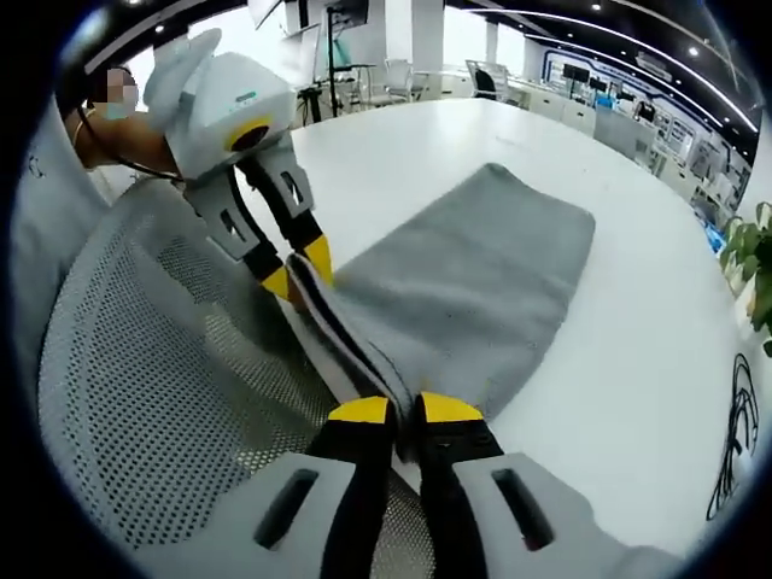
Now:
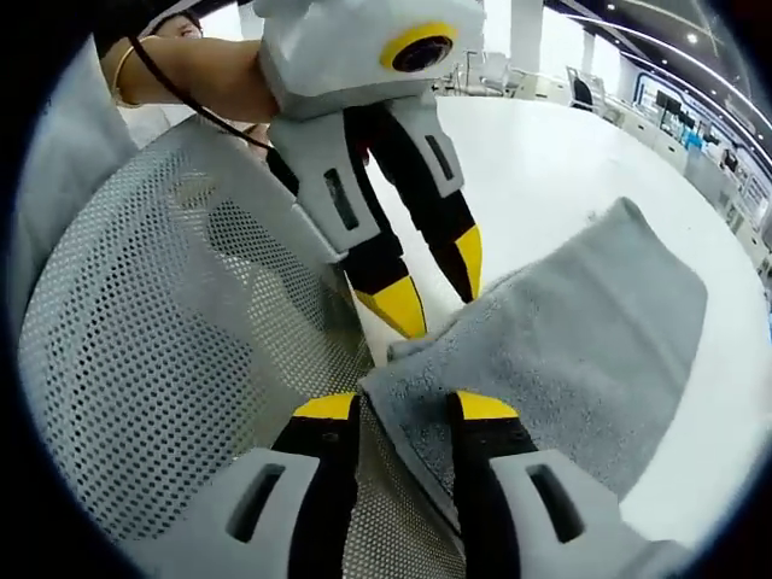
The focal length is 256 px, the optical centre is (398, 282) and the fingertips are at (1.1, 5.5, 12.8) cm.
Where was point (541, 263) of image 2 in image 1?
[400, 227]
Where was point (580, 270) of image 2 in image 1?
[441, 225]
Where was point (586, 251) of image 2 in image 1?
[446, 210]
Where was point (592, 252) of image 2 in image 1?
[453, 210]
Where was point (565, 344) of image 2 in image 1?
[426, 275]
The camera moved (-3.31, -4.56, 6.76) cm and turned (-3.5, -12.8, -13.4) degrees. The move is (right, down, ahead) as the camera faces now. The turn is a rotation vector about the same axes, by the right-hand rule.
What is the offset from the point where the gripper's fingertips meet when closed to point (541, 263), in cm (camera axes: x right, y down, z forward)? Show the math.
In image 1: (400, 227)
Lens distortion: too large to triangulate
Depth by eye ≈ 17.2 cm
Right of the camera ≈ 10.8 cm
Down from the camera ≈ -1.4 cm
From the fingertips = (right, down, depth) − fingertips = (10.8, -1.4, 17.2) − (1.1, 5.5, 12.8) = (9.7, -6.9, 4.4) cm
If I closed now, would that point be between the fingertips? no
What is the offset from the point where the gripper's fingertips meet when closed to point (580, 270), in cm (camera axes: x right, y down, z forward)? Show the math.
In image 1: (441, 225)
Lens distortion: too large to triangulate
Depth by eye ≈ 16.6 cm
Right of the camera ≈ 14.5 cm
Down from the camera ≈ -0.9 cm
From the fingertips = (right, down, depth) − fingertips = (14.5, -0.9, 16.6) − (1.1, 5.5, 12.8) = (13.4, -6.4, 3.8) cm
If I closed now, would that point be between the fingertips? no
